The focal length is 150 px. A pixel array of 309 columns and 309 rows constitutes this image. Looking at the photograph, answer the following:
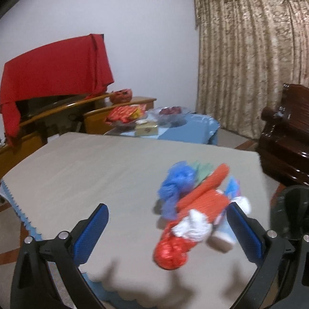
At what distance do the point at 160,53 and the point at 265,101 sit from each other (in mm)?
1662

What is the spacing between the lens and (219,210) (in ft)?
0.842

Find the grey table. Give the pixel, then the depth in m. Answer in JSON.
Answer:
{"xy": [72, 171], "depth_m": 0.509}

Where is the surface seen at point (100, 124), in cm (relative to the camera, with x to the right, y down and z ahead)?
(-53.0, -29.2, 132.2)

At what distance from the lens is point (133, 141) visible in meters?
0.707

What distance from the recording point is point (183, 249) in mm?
209

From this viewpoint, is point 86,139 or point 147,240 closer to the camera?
point 147,240

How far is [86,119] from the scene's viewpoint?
124.9 cm

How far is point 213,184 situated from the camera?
293mm

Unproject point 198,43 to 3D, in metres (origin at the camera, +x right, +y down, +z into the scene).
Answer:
(0.735, -2.055, 1.998)

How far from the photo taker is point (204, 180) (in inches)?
12.14

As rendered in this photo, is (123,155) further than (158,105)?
No

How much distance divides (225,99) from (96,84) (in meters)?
1.909

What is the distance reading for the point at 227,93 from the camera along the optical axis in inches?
77.63

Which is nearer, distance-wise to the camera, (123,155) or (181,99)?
(123,155)

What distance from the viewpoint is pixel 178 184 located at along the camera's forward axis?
28.4 cm

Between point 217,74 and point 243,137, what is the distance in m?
1.130

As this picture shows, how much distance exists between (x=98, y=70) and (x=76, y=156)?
3.187ft
